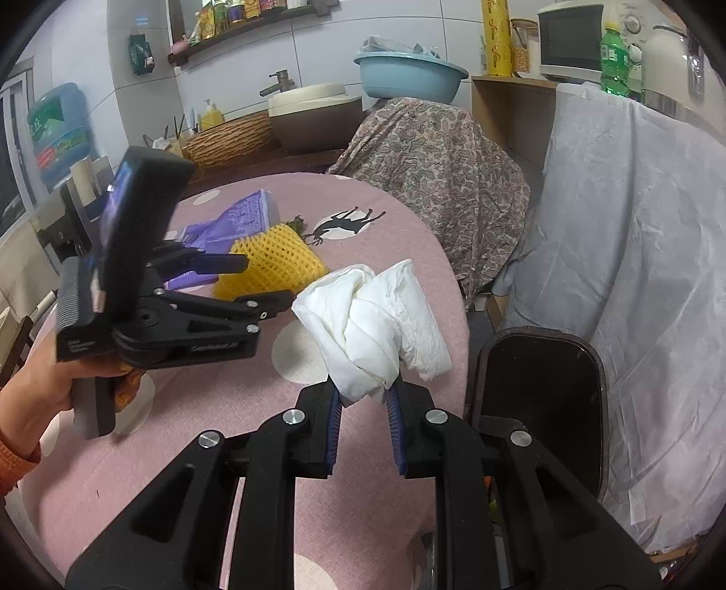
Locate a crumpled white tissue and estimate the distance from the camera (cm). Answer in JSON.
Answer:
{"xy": [377, 322], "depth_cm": 10.6}

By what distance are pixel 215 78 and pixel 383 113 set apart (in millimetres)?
856

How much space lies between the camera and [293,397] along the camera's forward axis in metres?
0.18

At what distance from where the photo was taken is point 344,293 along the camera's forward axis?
4.46 inches

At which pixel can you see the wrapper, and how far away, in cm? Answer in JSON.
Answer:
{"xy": [241, 218], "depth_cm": 29.1}

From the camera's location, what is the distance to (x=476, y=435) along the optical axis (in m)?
0.07

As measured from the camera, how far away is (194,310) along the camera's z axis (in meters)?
0.14

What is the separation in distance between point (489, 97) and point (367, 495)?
4.170ft

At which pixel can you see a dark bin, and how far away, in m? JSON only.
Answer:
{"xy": [540, 390], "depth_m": 0.428}

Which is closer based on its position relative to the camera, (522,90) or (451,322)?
(451,322)

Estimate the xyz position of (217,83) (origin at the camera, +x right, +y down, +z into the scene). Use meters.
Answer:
(-0.633, -0.908, 0.828)

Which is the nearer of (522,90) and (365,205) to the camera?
(365,205)

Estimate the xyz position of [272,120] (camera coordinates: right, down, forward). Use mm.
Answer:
(-246, -464, 617)

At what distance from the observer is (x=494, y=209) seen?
0.74 m

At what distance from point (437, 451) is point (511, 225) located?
86.6 cm

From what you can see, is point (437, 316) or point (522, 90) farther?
point (522, 90)

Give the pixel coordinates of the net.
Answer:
(277, 259)

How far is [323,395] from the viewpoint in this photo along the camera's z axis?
0.09 metres

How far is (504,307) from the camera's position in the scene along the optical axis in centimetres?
93.7

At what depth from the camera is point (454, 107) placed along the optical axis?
594 millimetres

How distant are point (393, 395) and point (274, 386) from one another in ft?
0.41
